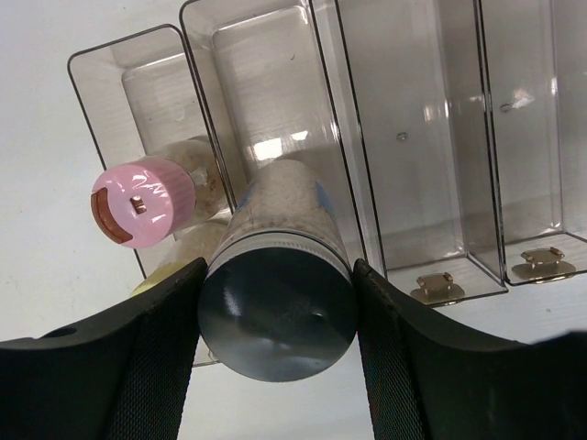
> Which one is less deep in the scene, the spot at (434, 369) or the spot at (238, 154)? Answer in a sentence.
I'd say the spot at (434, 369).
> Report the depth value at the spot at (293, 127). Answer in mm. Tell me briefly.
Maybe 282 mm.
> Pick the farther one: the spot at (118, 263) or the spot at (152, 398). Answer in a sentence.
The spot at (118, 263) is farther.
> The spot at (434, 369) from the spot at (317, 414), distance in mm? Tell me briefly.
Approximately 331 mm.
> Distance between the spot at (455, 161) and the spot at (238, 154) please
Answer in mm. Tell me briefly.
171 mm or so.
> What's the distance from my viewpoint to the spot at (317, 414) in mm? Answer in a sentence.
I'd say 351 mm.
